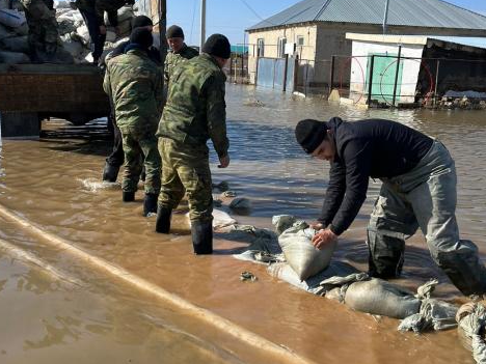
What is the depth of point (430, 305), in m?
2.717
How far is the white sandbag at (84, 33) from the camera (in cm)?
773.0
